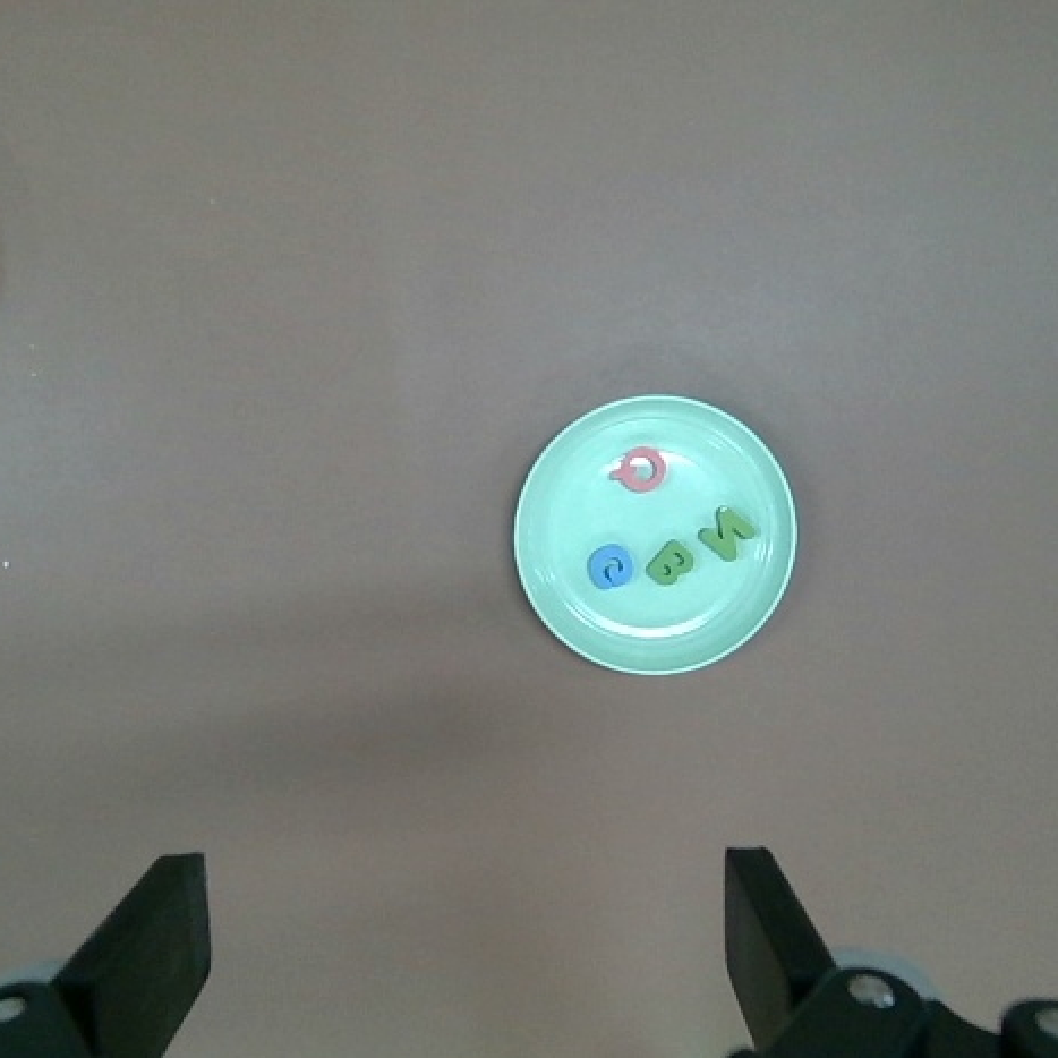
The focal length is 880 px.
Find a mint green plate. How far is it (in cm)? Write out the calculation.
Position in the image: (658, 508)
Endpoints: (515, 535), (796, 535)
Size in pixels = 796 - 515 = 281 px
Physical size ≈ 19.7 cm
Distance from the camera = focal length · physical size / size in pixels = 880 · 19.7 / 281 = 61.7 cm
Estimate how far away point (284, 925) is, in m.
0.69
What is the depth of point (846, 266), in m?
0.61
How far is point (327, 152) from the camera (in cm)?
61.9
